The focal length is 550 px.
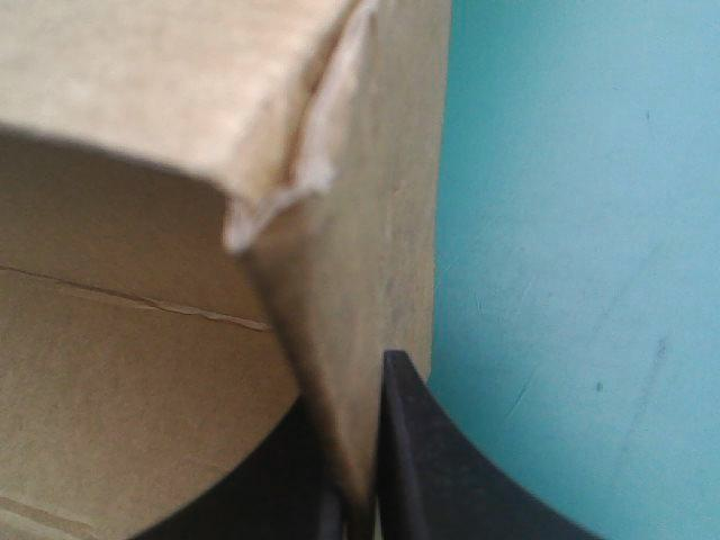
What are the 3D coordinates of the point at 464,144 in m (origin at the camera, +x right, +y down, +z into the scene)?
(0.069, -0.065, 0.367)

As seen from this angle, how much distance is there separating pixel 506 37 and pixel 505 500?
1.236 feet

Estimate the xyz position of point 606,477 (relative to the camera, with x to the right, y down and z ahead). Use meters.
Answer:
(0.121, 0.114, 0.273)

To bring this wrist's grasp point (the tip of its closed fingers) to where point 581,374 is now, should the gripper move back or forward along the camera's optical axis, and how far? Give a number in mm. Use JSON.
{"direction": "forward", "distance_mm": 172}

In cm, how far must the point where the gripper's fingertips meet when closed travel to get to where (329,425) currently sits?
4.0

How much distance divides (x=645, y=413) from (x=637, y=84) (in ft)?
0.651

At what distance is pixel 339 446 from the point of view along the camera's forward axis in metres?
0.078

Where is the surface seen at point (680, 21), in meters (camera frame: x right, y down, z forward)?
(0.205, -0.142, 0.358)

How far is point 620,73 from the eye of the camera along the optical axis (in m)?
0.355

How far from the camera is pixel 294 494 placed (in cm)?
6.8

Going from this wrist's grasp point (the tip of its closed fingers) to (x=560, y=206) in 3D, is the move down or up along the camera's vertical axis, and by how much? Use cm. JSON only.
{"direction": "up", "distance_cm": 5.4}

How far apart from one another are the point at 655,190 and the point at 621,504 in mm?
169

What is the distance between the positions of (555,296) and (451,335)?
0.062m

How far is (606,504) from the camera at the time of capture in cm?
26.8

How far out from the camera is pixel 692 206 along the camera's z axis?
0.309 meters

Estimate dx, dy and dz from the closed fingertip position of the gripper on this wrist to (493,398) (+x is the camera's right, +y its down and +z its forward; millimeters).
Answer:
(71, 51, 178)

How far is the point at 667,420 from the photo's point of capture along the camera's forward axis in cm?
27.5

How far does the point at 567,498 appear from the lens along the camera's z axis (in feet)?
0.898

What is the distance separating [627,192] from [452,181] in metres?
0.101

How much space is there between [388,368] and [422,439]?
0.025 m

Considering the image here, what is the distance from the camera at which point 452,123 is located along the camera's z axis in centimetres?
37.5

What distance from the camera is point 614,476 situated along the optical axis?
272 mm
